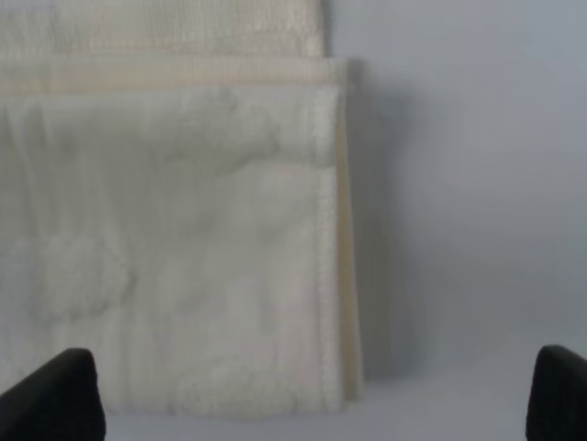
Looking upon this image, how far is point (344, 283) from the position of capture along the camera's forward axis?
0.190 m

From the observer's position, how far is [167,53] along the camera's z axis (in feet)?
0.592

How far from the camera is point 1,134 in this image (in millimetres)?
195

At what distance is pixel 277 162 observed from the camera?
0.186 meters

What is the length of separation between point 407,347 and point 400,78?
0.096 m

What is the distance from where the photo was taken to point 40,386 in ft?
0.324

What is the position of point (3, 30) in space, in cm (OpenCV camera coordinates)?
(-9.6, -6.3, 18.4)

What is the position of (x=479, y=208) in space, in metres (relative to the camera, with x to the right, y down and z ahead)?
(0.062, -0.005, 0.188)

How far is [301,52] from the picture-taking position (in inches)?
7.01

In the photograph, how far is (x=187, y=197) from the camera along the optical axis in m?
0.193

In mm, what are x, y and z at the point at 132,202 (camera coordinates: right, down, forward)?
(-57, -7, 195)

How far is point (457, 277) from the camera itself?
19.6 cm

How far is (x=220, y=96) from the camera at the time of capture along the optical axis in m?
0.180

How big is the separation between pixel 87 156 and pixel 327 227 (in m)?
0.085

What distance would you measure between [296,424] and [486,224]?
10.4 centimetres

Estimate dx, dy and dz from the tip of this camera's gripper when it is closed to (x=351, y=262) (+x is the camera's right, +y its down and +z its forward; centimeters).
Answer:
(1.7, -1.6, 7.0)

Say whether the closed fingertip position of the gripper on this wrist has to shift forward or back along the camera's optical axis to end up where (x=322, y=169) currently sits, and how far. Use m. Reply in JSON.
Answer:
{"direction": "forward", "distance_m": 0.060}

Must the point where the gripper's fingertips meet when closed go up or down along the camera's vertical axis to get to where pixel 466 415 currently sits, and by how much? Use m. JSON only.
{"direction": "down", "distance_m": 0.042}

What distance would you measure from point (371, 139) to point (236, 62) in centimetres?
5.0

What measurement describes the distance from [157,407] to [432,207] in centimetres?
12.6

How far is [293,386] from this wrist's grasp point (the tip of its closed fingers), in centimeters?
8.0

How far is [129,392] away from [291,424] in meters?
0.063
